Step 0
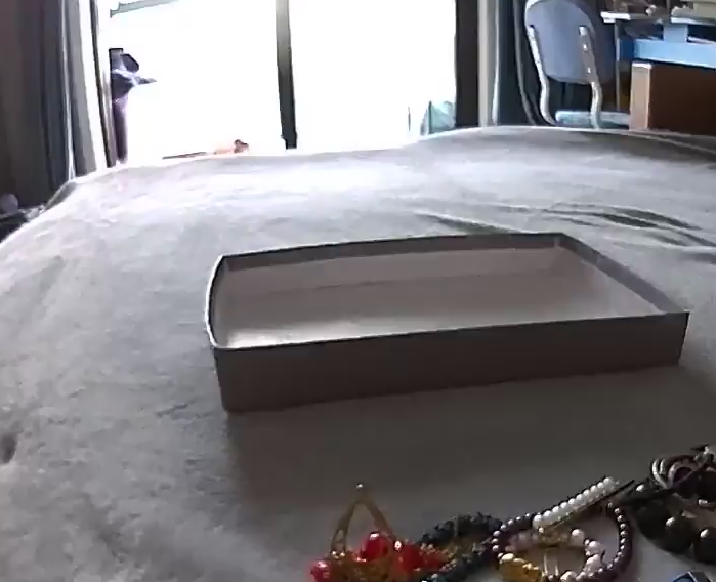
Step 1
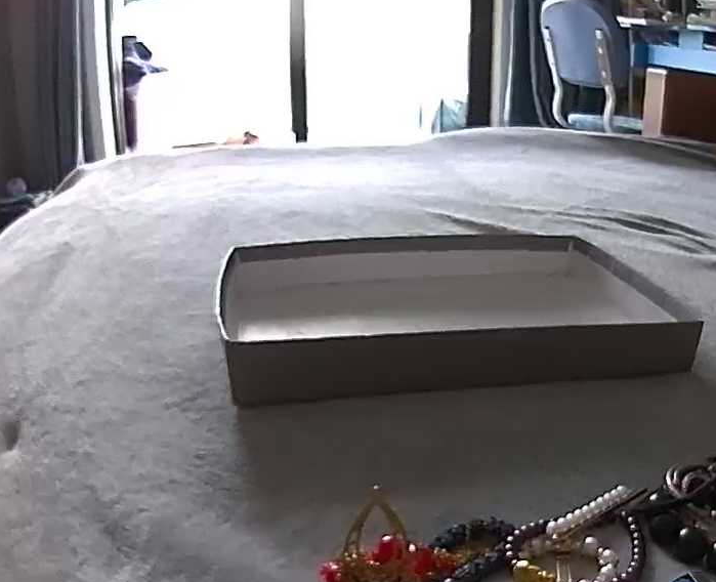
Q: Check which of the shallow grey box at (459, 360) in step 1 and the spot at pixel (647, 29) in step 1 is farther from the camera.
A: That would be the spot at pixel (647, 29) in step 1.
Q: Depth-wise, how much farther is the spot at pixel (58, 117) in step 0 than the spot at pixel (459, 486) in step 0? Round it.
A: The spot at pixel (58, 117) in step 0 sits 2.1 m further back.
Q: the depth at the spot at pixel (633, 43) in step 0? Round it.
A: I'd estimate 1.9 m.
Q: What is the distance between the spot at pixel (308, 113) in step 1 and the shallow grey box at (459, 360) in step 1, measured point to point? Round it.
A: I'd say 2.7 m.
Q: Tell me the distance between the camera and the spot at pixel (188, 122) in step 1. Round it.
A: That's 3.1 m.
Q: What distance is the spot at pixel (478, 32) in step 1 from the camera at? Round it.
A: Approximately 2.6 m.
